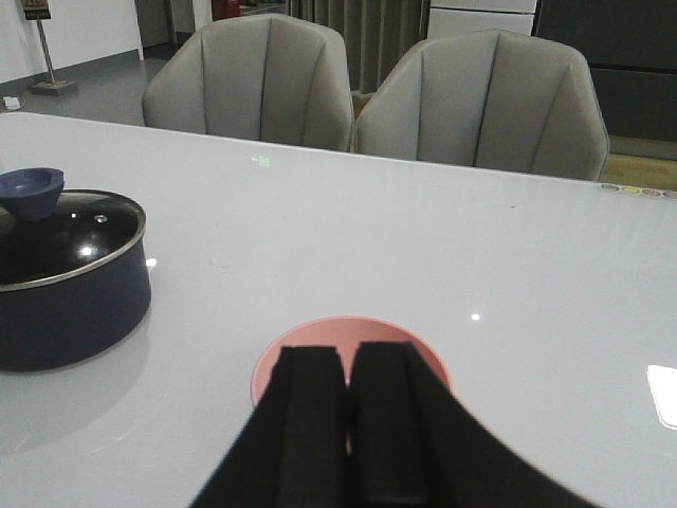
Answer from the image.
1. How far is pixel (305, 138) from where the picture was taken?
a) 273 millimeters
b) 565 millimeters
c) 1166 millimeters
c)
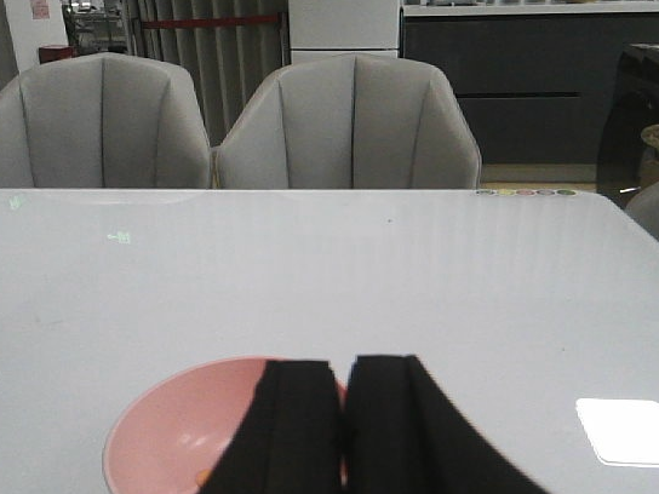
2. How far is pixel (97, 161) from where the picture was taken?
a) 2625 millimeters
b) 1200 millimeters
b)
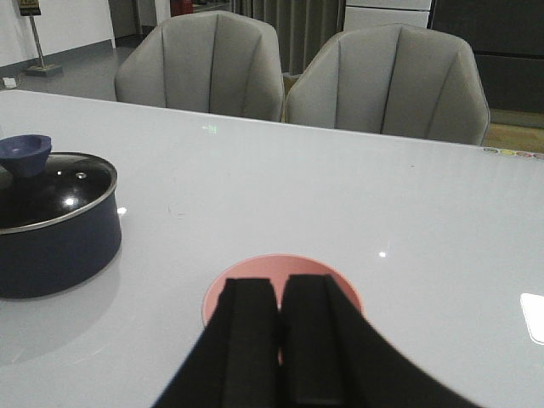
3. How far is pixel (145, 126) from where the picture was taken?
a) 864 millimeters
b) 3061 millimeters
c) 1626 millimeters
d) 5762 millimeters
a)
